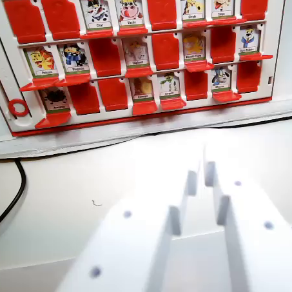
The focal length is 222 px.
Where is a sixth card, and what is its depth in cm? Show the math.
Pixel: (192, 4)
Edges: (181, 5), (204, 4)
Size in the image = √((204 - 181)² + (5 - 4)²) = 23 px
Physical size ≈ 2.4 cm
Distance from the camera = focal length · physical size / size in the image = 222 · 2.4 / 23 = 23.2 cm
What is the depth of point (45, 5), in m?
0.202
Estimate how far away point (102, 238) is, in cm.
5.6
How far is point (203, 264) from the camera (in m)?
0.237
